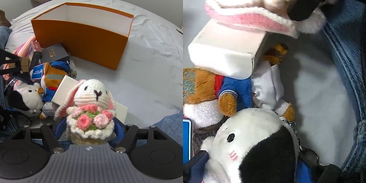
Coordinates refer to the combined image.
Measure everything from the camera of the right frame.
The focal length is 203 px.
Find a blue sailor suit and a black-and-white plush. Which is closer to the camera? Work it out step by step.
Blue sailor suit: at (241, 92), depth ≈ 16.2 cm
Black-and-white plush: at (252, 142), depth ≈ 12.4 cm
Depths: 12.4 < 16.2
Closer: black-and-white plush
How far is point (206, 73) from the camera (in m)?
0.168
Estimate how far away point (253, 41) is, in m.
0.157
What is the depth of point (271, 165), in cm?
12.1
